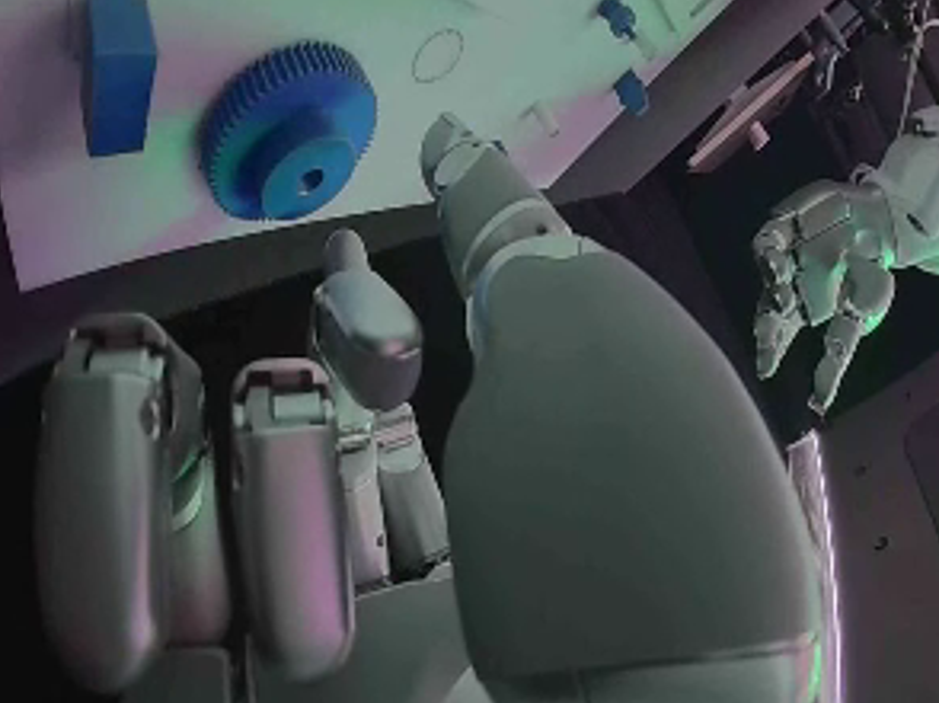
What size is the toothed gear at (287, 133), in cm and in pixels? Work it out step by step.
True size: about 4.6 cm
Endpoints: (287, 49), (287, 218)
Size in pixels = 218 - 49 = 169 px
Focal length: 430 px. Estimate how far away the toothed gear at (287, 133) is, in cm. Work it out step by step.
Distance = focal length * true size / size in pixels = 430 * 4.6 / 169 = 11.7 cm
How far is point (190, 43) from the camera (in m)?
0.087
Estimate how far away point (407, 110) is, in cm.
17.3
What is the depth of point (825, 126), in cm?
179.4
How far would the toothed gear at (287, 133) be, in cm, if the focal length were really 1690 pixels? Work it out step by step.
Distance = focal length * true size / size in pixels = 1690 * 4.6 / 169 = 46.0 cm
